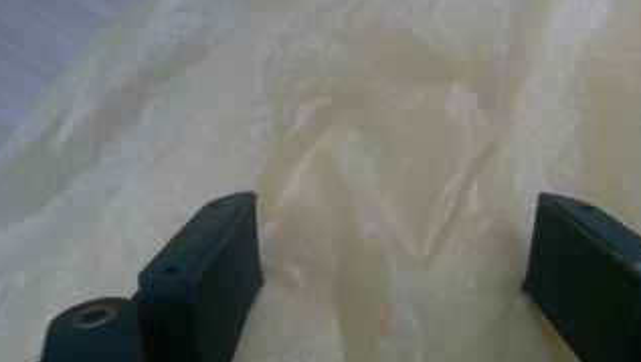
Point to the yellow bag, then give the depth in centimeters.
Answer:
(403,100), 12.7 centimeters

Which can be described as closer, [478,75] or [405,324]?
[405,324]

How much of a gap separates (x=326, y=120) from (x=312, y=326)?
0.186 ft

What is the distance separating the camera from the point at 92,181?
12.4 cm

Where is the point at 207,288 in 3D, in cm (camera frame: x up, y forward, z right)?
(-1.7, 6.9, -1.7)

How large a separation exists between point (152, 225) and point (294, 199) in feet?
0.122

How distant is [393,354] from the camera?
100 mm

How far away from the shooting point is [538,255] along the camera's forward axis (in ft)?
0.277

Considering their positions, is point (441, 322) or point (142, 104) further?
point (142, 104)

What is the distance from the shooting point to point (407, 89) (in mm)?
128

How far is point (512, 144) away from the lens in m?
0.119

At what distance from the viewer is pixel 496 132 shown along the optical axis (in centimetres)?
12.1

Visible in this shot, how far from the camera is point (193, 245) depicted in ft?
0.239

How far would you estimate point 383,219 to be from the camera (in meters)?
0.113

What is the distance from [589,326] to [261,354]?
0.069 m

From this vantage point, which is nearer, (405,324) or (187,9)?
(405,324)

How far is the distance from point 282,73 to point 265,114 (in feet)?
0.048

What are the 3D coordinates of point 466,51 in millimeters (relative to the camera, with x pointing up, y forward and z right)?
(40, 132, 45)
